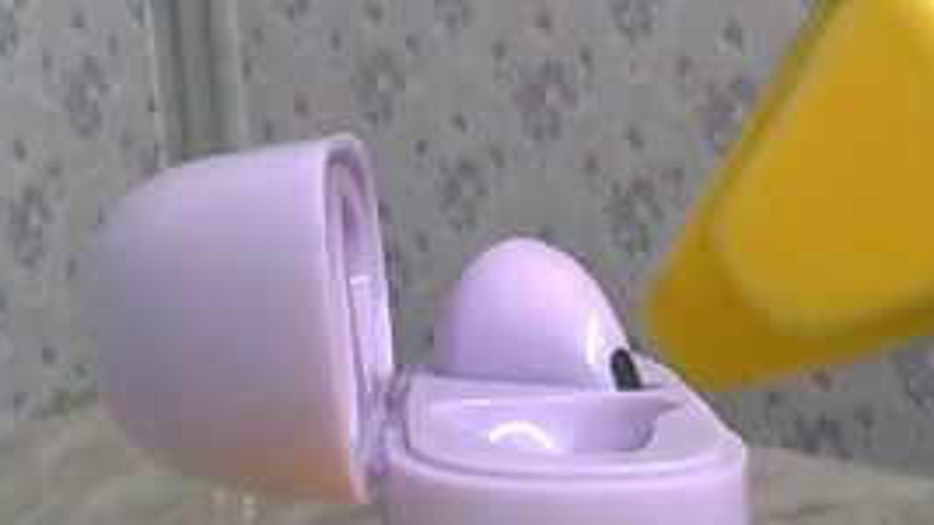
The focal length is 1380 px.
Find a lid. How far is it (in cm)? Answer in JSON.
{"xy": [243, 320], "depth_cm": 7.4}
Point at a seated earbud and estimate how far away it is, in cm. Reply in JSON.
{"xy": [529, 316], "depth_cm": 9.4}
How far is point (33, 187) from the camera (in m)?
0.811
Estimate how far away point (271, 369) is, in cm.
7.4
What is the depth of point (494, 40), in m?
0.823
